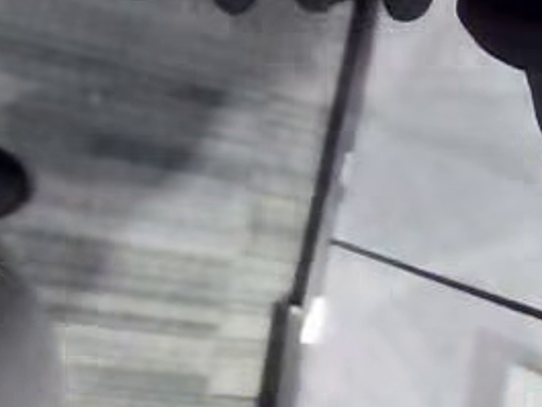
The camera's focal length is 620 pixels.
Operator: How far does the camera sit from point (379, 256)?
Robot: 568 mm.
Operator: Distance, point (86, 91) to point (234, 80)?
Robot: 149 mm.
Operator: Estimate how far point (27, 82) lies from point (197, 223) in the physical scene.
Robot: 217 mm.
